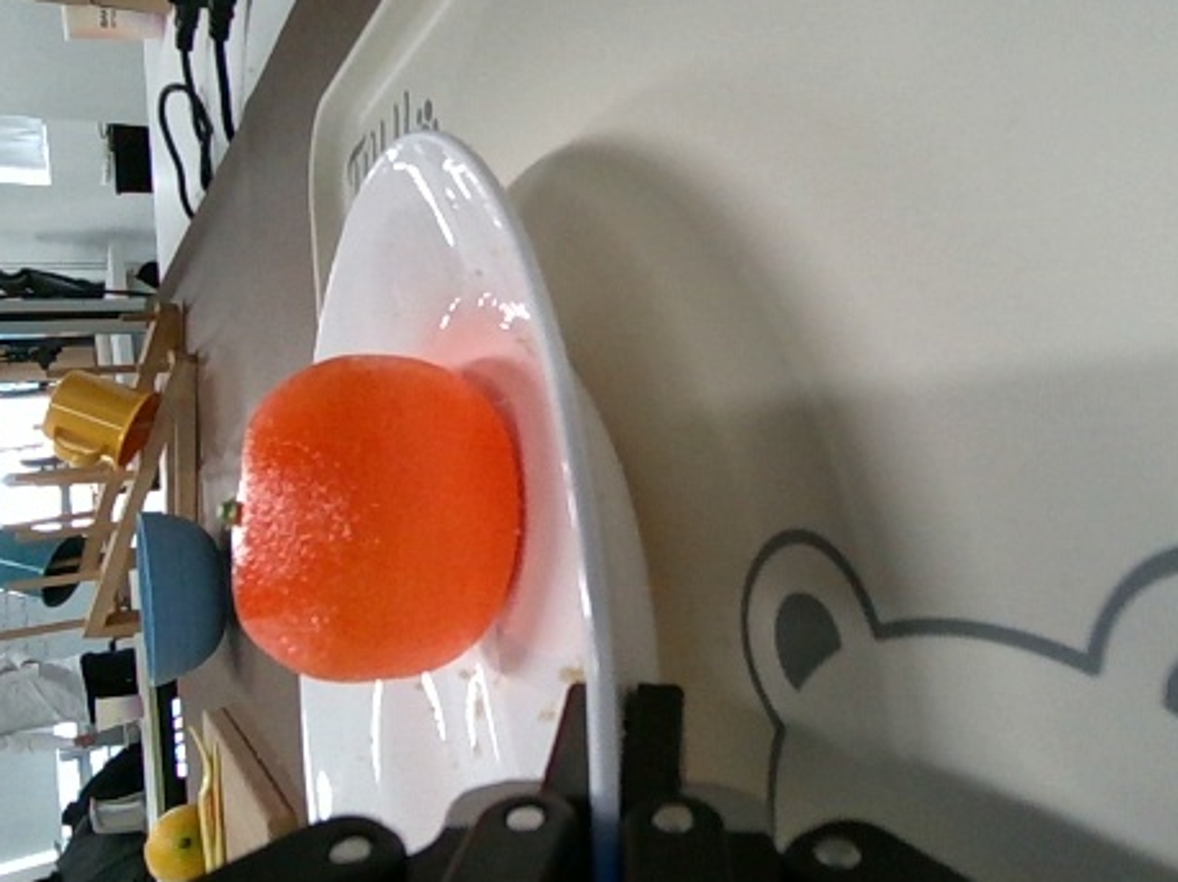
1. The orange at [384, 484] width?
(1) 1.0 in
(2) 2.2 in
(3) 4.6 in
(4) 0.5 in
2
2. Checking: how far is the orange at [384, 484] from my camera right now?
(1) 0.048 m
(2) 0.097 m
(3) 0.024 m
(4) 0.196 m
4
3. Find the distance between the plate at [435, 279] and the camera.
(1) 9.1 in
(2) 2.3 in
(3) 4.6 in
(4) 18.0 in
1
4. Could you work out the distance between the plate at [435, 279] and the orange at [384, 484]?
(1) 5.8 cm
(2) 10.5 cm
1
